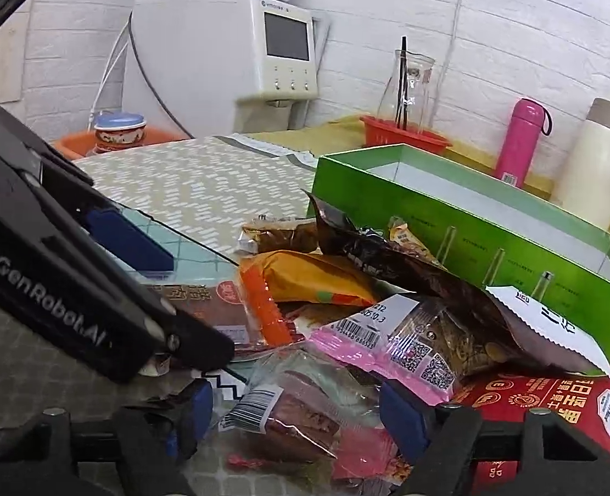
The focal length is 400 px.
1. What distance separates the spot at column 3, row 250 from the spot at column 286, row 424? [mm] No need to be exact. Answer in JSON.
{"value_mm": 108}
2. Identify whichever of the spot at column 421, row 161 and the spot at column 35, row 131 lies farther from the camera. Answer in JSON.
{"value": "spot at column 35, row 131"}
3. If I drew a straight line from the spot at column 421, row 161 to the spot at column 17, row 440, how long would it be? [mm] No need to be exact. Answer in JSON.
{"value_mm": 472}
